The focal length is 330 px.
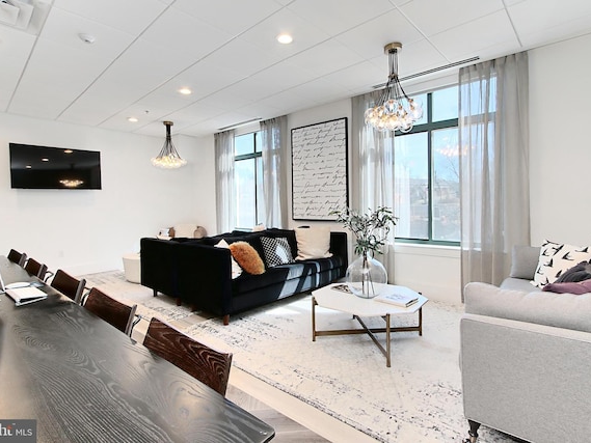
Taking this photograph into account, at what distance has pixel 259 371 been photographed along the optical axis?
2550mm

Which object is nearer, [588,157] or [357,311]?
[357,311]

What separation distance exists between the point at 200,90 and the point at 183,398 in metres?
4.36

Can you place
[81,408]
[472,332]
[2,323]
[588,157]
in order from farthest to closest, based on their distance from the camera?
1. [588,157]
2. [472,332]
3. [2,323]
4. [81,408]

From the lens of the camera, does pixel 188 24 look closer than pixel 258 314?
Yes

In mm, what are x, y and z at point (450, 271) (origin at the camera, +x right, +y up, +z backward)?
(1967, -633, -4193)

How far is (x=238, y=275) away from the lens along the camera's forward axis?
12.2 ft

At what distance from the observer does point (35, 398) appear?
85 centimetres

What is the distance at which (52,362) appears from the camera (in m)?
1.04

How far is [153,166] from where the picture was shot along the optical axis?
715 cm

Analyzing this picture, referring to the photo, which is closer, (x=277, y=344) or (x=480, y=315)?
(x=480, y=315)

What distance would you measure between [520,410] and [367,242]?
1.65m

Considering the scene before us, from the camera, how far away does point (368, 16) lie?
9.01 ft

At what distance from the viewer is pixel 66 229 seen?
238 inches

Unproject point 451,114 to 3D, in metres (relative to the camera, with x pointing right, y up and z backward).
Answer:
(2.00, 1.38, -4.24)

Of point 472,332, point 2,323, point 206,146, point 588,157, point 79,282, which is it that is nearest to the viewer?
point 2,323

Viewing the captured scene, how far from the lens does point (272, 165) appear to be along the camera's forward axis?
6119mm

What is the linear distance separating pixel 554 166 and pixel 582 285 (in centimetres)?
225

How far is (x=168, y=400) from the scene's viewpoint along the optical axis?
834 mm

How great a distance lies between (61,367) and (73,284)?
1226 mm

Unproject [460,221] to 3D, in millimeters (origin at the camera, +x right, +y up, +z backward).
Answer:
(2029, 1, -4052)

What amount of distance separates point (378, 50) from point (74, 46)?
2931mm

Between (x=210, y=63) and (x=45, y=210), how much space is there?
14.3ft
